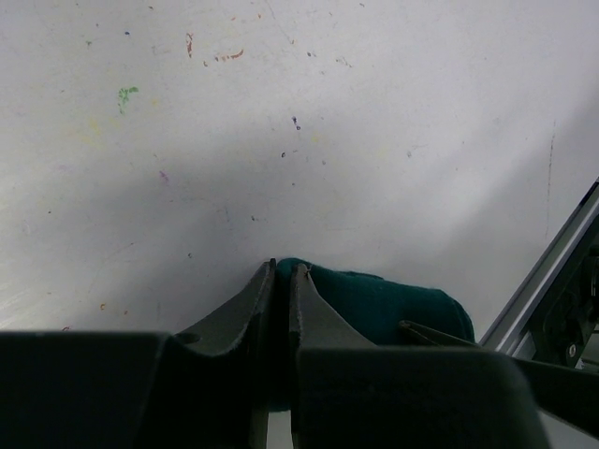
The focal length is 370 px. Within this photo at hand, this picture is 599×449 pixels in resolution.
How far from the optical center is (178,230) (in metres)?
0.13

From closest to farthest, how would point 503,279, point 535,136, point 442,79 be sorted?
point 442,79, point 503,279, point 535,136

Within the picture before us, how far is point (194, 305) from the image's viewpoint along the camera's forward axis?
0.14m

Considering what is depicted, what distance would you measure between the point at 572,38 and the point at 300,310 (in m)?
0.38

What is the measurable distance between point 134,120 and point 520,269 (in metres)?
0.28

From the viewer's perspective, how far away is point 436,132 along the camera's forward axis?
21.5cm

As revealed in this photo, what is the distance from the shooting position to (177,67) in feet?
0.43

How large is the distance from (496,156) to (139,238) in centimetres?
23.7

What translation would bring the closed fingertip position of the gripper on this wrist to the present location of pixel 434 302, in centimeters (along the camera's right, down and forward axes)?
(6.4, 1.5, 0.6)

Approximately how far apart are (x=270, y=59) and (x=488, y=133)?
0.17 m

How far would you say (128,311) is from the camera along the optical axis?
0.12 metres

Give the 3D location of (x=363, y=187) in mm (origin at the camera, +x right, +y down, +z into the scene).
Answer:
(33, -20, 183)

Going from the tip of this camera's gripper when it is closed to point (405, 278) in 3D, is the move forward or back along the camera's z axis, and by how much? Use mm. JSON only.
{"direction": "forward", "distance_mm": 52}

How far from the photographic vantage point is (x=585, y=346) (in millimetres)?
308

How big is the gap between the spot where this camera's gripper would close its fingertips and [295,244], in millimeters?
16

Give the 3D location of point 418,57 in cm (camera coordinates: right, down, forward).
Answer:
(6.8, -9.6, 20.6)

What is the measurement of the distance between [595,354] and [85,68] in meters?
0.42

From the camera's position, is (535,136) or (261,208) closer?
(261,208)

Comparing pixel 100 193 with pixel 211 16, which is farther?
pixel 211 16

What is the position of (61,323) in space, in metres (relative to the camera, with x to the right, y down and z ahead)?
(-0.074, 0.030, 0.113)

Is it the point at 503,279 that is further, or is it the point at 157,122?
the point at 503,279

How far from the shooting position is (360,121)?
182mm

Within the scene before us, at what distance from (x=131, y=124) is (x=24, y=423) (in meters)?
0.11

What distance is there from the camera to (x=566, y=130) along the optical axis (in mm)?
317

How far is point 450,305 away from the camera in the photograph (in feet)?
0.51

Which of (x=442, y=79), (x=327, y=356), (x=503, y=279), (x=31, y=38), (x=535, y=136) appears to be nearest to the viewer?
(x=327, y=356)

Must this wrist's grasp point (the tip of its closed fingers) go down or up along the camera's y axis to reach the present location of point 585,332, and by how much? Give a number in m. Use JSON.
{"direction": "down", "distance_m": 0.072}
